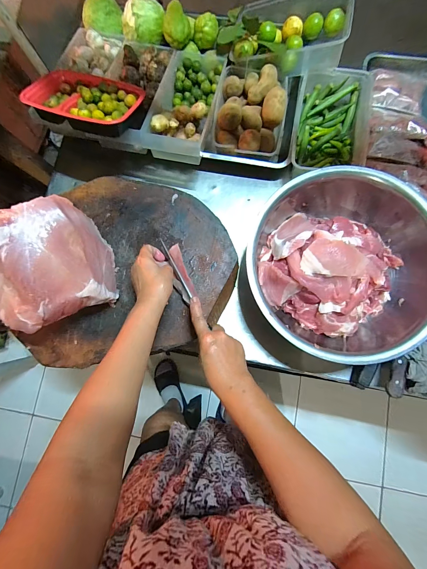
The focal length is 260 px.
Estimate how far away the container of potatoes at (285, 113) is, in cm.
62.8
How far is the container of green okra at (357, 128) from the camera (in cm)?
62.7
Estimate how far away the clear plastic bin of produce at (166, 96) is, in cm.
61.9
